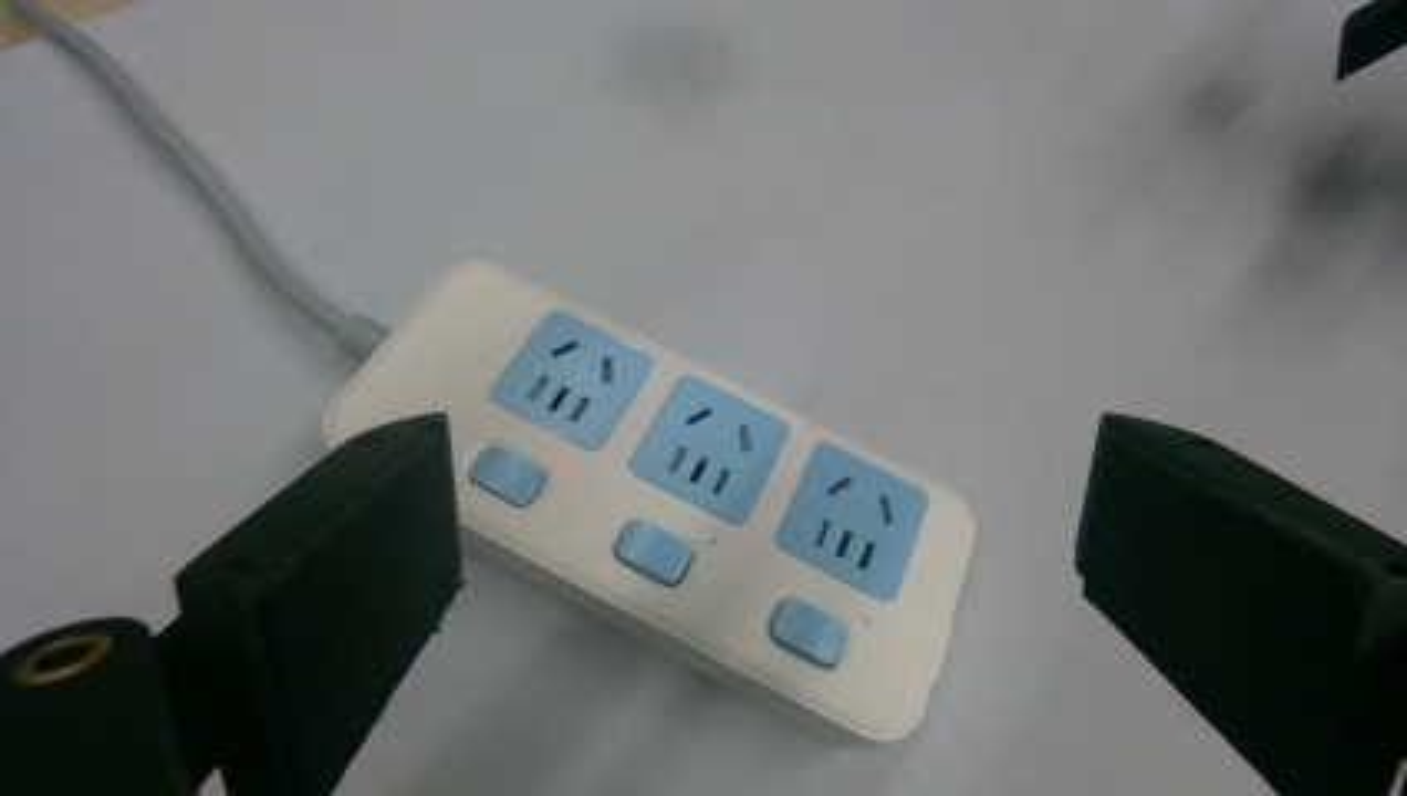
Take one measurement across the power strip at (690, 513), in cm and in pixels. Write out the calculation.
Actual size ≈ 16.5 cm
Opposite edges: (375, 356), (948, 642)
Size in the image = √((948 − 375)² + (642 − 356)²) = 640 px
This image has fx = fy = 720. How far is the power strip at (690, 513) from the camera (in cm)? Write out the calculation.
Distance from the camera = focal length × actual size / size in the image = 720 × 16.5 / 640 = 18.6 cm
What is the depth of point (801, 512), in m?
0.188
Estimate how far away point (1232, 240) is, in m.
0.305
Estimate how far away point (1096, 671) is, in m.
0.209
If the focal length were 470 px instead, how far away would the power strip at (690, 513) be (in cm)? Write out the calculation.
Distance from the camera = focal length × actual size / size in the image = 470 × 16.5 / 640 = 12.1 cm
